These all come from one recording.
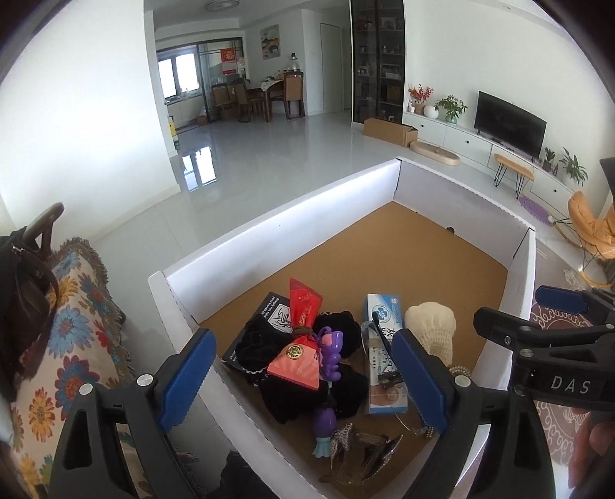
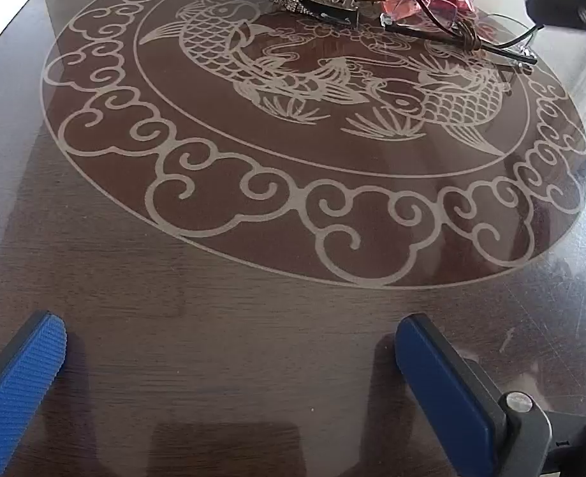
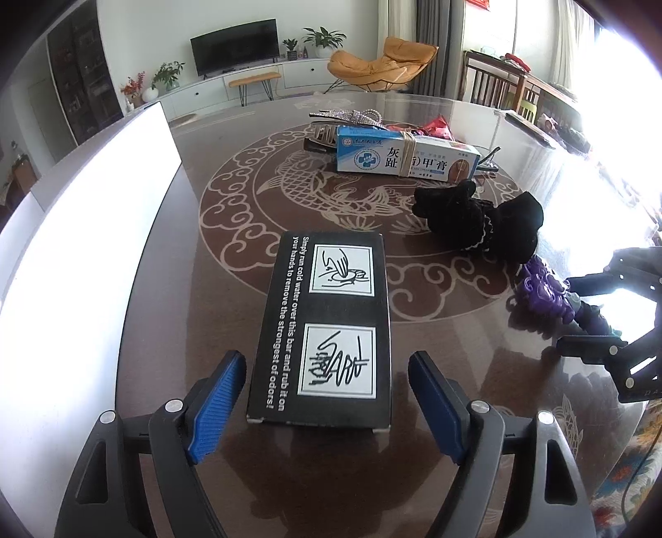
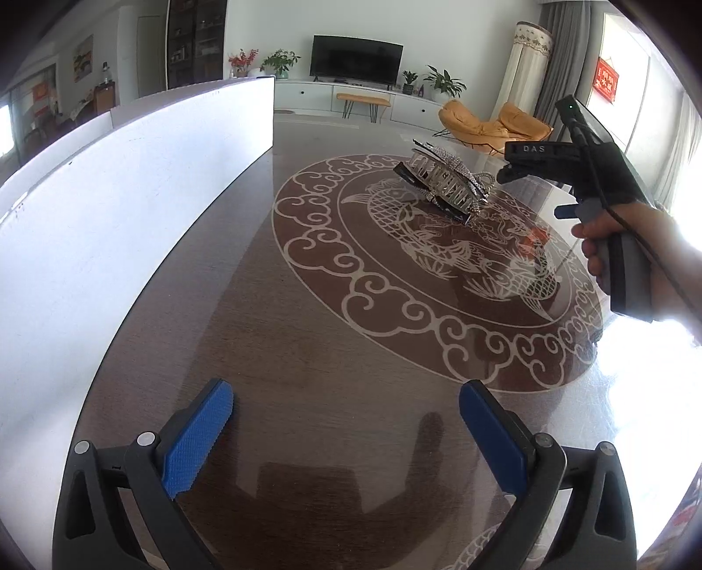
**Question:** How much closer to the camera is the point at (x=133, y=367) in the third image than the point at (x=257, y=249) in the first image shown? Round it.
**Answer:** 6 inches

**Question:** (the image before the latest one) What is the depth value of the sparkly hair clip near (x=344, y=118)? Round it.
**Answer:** about 8 inches

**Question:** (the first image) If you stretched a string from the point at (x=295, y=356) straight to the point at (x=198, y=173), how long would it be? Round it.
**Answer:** about 92 inches

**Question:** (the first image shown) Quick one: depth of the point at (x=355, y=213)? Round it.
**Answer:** about 16 inches

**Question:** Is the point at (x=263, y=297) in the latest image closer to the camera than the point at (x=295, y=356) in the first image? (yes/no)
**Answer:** yes

